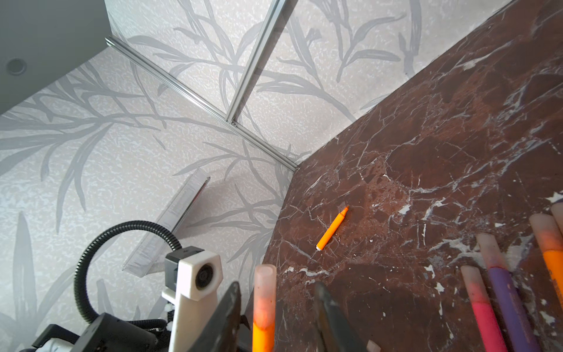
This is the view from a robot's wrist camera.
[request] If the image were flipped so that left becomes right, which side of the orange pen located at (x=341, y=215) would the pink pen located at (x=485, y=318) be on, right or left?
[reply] left
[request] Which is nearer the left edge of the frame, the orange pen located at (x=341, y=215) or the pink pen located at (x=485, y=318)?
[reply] the orange pen
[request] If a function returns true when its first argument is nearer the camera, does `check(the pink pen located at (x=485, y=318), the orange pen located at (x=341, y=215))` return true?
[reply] yes
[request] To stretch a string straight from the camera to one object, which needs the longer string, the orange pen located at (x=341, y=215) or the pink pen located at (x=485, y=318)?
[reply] the orange pen
